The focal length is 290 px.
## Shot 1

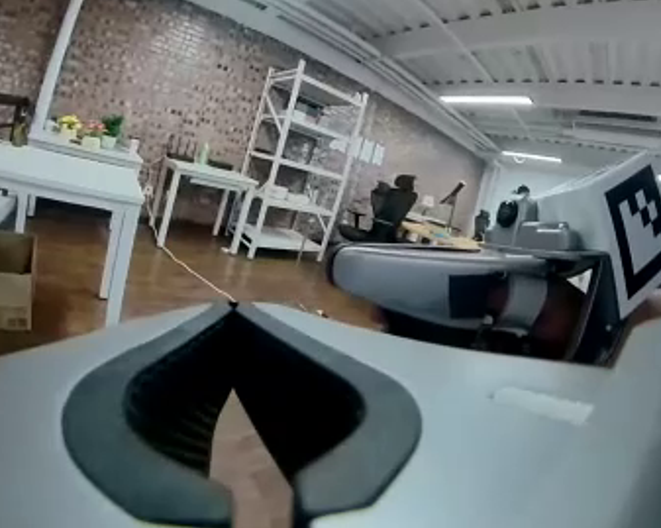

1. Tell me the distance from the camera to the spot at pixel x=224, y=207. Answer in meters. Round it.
3.0
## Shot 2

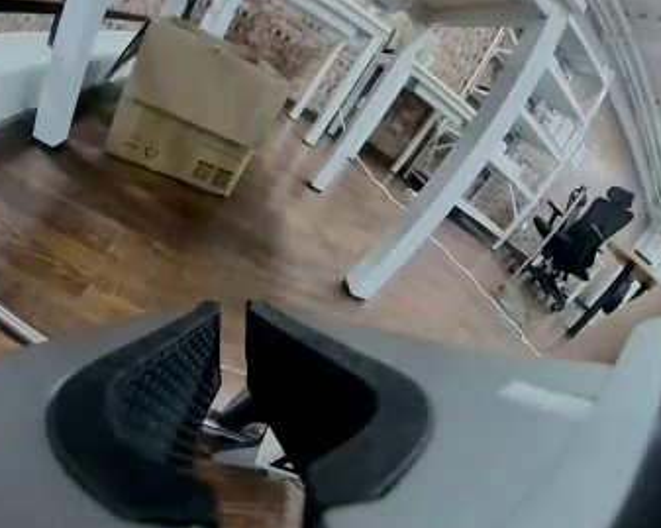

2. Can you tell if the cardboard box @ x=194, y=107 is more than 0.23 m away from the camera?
Yes
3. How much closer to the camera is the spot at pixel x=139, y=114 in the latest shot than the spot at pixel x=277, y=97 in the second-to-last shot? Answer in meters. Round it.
2.5
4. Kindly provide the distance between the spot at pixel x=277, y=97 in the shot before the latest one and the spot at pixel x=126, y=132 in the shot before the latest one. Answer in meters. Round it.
1.7
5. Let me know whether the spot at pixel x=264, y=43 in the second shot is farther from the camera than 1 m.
Yes
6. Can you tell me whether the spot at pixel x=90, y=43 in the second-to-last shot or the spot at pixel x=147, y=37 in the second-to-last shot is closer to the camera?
spot at pixel x=90, y=43 in the second-to-last shot
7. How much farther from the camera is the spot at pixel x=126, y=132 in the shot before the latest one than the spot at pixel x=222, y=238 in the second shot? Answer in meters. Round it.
1.5
